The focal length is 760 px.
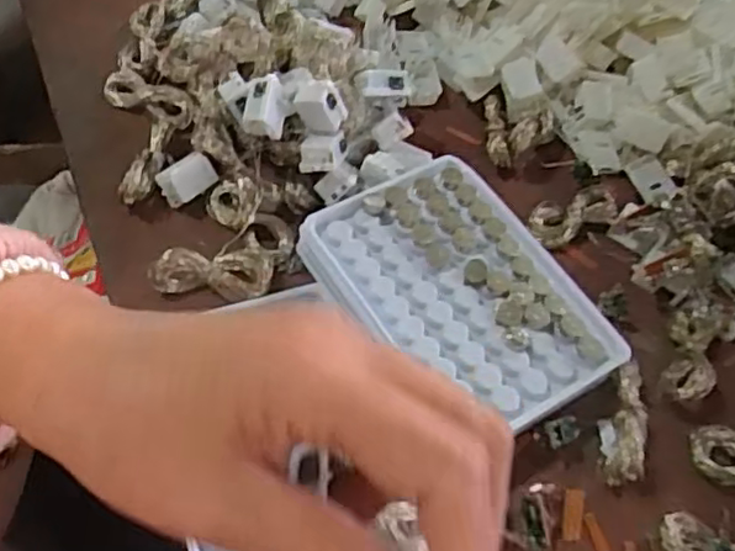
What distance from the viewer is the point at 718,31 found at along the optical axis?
446 mm

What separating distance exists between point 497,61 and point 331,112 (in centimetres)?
13.7

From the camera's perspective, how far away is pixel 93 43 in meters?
0.413

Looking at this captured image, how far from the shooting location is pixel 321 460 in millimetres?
213

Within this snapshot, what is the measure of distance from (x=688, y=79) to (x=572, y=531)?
264 millimetres

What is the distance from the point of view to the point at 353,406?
185 millimetres

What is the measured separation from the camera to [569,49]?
453 millimetres

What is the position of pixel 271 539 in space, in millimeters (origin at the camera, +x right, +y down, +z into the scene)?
(-24, 66, 194)

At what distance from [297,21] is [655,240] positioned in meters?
0.222

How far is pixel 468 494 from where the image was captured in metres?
0.187

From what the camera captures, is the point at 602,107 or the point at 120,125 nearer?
the point at 120,125

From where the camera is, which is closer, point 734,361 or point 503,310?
point 503,310

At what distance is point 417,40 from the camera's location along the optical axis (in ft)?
1.573

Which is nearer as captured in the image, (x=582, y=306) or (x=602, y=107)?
(x=582, y=306)

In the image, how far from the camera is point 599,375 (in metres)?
0.348

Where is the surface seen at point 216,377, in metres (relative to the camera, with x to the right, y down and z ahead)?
(-0.038, 0.026, 0.191)

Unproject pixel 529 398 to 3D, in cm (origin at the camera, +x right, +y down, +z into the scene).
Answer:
(6.8, 5.2, 33.6)

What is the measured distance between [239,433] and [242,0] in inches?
12.88

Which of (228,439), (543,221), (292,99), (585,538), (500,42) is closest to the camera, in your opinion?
(228,439)

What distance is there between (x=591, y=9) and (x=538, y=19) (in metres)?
0.030

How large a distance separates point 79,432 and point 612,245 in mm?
313

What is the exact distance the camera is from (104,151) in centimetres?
39.1

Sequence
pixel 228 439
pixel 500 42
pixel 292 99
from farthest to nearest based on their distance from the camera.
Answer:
pixel 500 42 → pixel 292 99 → pixel 228 439
